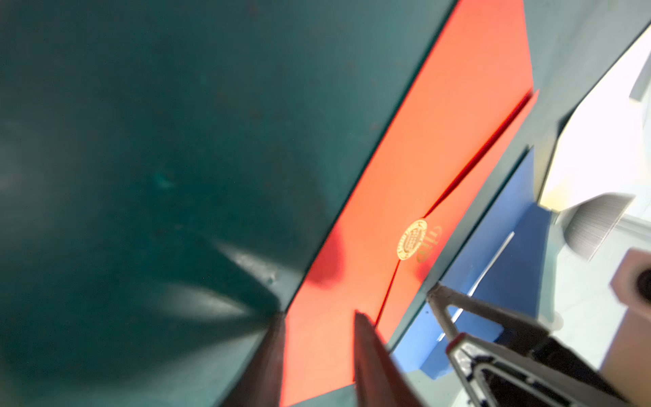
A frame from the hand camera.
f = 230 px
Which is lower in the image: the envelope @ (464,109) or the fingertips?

the fingertips

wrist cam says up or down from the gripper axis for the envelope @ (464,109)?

up

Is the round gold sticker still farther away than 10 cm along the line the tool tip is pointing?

nope

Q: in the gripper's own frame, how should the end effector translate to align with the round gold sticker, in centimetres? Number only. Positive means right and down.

[+5.2, -0.8]

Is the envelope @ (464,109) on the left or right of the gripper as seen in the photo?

right

